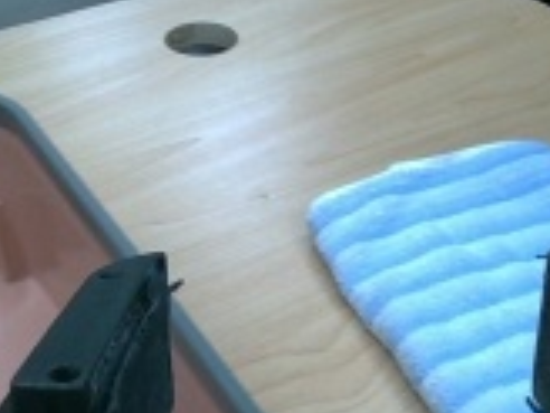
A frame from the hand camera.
In this picture, how far from the camera is pixel [280, 92]? Use millimetres. Just the number. -> 451
Distance of pixel [400, 266] from the lens? Use millimetres. Just the number. -> 310
Is the distance from the camera to the towel at [508, 280] smaller than the distance from the camera to pixel [1, 1]? (Y/N) -> Y
I'd like the distance from the camera to pixel [276, 240]. Use millimetres. Just the number. -> 348
Say how far the towel at [508, 280] is from pixel [142, 283]. Use millimetres. Just the number. -> 244
Estimate how far from the lens pixel [142, 283] is. Use millimetres. Just the number. -> 91
